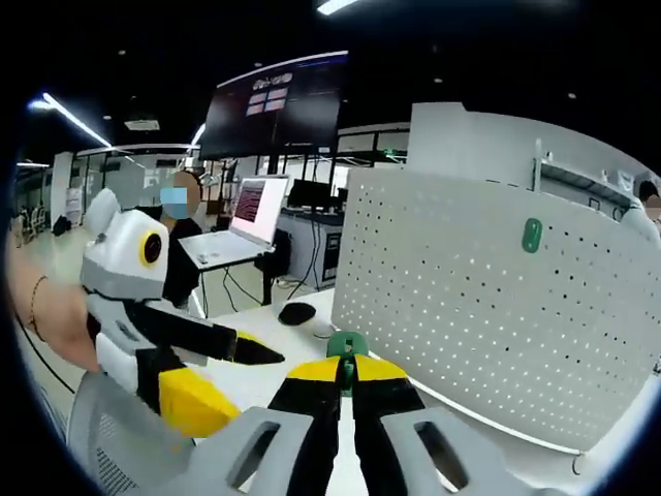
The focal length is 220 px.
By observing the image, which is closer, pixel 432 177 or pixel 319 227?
pixel 432 177

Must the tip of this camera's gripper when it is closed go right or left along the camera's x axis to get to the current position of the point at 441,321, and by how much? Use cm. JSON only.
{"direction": "right", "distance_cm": 14.5}

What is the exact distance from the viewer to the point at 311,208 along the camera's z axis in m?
3.099

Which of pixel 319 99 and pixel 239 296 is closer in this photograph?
pixel 319 99

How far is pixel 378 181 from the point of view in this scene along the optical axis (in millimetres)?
382

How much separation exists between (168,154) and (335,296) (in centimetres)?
655.8

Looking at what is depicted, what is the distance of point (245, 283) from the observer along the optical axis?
7.863ft

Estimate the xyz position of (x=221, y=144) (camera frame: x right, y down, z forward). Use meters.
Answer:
(-0.451, -0.405, 0.642)

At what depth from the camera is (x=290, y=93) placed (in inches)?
20.35

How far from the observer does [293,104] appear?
522 millimetres

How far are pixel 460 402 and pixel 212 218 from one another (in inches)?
196.87

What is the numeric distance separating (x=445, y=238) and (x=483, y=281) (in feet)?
0.285

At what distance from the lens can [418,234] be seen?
33.4 cm

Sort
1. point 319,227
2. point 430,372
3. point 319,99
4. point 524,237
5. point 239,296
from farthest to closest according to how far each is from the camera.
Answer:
point 319,227, point 239,296, point 319,99, point 430,372, point 524,237

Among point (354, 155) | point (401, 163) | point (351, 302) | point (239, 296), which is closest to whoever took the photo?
point (351, 302)

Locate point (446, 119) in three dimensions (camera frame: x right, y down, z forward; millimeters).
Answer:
(1388, -1809, 2300)

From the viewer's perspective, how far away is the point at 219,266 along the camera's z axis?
52.4 cm

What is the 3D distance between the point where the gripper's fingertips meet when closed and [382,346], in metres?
0.313

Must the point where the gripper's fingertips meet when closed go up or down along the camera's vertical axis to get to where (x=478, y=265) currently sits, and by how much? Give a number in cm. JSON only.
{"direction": "up", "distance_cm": 3.9}

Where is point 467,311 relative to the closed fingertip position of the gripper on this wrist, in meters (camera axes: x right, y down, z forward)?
(0.173, 0.031, 0.153)

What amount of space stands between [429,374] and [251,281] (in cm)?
249.9

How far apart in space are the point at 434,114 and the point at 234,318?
3217 mm

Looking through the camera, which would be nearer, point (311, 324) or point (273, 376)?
point (273, 376)

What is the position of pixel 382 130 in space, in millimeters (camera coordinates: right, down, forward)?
(745, -2347, 3660)

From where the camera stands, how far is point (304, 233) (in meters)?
2.517

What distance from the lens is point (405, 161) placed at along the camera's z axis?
3.497 m

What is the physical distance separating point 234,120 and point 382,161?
142.81 inches
